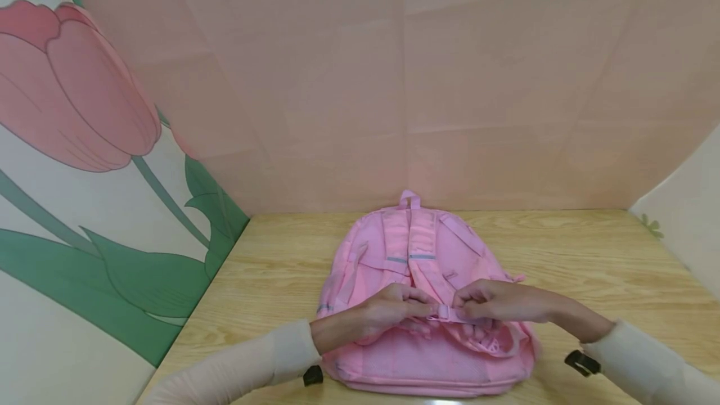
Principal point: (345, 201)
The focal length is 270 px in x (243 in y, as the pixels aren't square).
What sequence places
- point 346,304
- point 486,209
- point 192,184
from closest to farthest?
point 346,304 → point 192,184 → point 486,209

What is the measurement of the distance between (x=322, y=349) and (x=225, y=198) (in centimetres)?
54.3

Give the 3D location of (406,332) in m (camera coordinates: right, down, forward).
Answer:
(0.105, 0.252, 0.463)

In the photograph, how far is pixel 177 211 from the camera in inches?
23.06

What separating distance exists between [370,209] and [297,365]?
1.660 ft

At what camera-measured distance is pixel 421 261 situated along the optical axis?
538 millimetres

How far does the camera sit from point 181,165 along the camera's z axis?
0.59 metres

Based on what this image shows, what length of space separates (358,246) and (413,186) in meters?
0.22

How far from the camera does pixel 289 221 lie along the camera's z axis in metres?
0.81

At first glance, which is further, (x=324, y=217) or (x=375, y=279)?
(x=324, y=217)

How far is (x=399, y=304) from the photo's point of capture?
38.6 cm

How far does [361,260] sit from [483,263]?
0.25 metres

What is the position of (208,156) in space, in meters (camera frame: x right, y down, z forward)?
(-0.332, -0.122, 0.647)

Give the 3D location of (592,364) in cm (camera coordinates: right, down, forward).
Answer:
(28.5, 20.9, 30.8)

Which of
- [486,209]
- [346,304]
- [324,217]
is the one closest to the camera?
[346,304]

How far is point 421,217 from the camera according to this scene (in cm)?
66.0

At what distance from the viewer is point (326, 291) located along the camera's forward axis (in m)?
0.55

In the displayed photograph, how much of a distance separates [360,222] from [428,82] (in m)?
0.38

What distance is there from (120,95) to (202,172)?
0.760 feet

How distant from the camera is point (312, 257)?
2.240ft

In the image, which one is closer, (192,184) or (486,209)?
(192,184)

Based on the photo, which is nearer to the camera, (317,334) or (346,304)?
(317,334)

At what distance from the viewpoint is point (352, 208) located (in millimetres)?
783
